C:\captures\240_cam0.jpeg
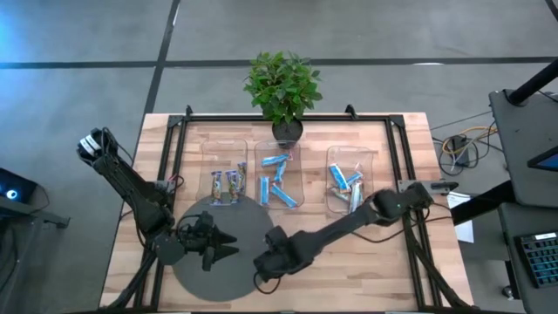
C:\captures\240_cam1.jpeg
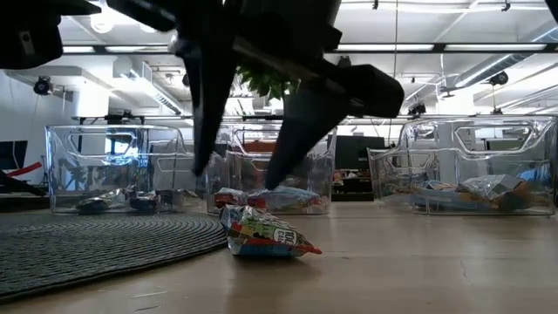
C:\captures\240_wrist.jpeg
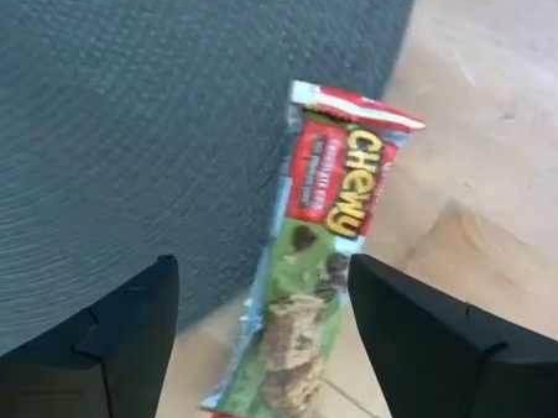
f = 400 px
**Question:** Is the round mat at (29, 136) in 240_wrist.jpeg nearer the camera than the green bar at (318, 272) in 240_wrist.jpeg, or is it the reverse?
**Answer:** the green bar

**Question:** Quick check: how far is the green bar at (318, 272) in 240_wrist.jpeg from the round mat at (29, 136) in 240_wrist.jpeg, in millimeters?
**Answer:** 126mm

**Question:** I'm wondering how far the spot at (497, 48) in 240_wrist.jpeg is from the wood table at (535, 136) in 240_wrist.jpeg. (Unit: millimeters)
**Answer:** 32mm

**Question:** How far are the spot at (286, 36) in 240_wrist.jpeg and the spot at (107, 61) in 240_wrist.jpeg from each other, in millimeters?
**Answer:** 69mm

